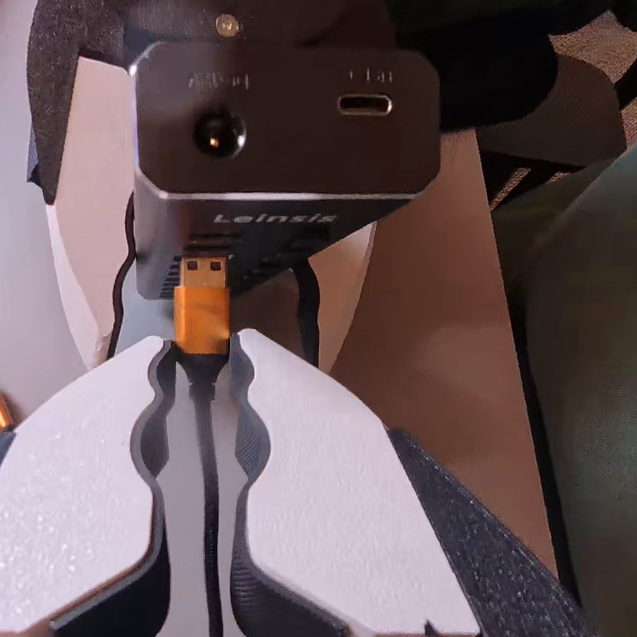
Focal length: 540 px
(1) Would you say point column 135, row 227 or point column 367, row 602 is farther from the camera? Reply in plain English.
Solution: Point column 135, row 227 is the more distant one.
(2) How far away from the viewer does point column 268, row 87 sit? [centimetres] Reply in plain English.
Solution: That's 9.1 cm.
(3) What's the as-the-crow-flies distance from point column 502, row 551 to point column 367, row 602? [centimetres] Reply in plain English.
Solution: roughly 2.2 cm
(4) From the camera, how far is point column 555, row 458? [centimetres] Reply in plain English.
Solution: 26.4 cm, roughly.
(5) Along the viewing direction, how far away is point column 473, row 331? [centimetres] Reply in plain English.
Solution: It's 28.5 cm away.
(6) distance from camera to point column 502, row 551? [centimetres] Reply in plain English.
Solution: 7.8 cm from the camera.
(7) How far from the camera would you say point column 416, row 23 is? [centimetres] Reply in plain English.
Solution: The camera is 31.6 cm from point column 416, row 23.
